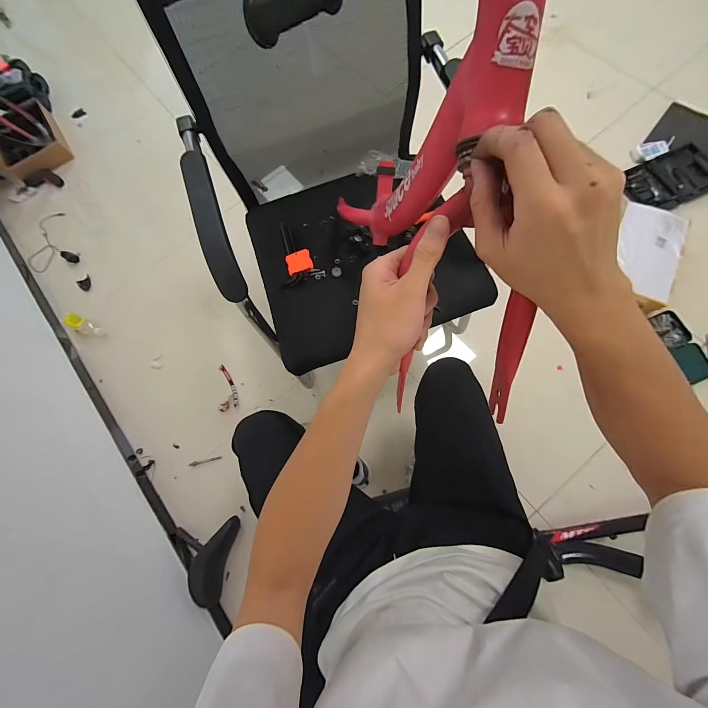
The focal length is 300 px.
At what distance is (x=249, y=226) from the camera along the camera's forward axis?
29.64 inches

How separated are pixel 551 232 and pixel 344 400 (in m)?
0.18

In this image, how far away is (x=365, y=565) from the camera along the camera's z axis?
1.535 feet

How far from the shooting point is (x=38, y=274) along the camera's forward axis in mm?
1268

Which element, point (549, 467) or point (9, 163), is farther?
point (9, 163)

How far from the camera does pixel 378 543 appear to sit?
0.48m

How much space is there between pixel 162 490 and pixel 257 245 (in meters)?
0.87

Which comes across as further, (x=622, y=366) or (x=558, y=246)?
(x=622, y=366)

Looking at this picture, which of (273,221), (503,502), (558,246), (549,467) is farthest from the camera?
(549,467)

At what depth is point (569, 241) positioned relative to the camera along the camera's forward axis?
18.6cm

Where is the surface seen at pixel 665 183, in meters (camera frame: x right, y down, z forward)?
(1.161, -0.633, 1.134)

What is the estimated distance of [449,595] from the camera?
1.308 ft

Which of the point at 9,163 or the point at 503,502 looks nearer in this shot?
the point at 503,502

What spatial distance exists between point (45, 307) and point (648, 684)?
6.020ft

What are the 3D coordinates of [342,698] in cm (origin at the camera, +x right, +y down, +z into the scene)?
(-0.9, 26.9, 23.8)

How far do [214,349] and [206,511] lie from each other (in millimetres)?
545

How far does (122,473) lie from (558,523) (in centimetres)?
133.5

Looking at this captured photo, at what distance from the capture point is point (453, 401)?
1.975ft

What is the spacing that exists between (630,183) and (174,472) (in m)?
1.98

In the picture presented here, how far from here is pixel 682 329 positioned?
100.9 cm

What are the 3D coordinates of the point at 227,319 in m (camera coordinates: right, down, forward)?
(-0.457, -0.124, 1.096)

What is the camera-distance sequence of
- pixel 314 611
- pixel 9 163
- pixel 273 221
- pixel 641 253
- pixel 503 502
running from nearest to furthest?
1. pixel 314 611
2. pixel 503 502
3. pixel 273 221
4. pixel 641 253
5. pixel 9 163

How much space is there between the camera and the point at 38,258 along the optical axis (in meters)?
1.28
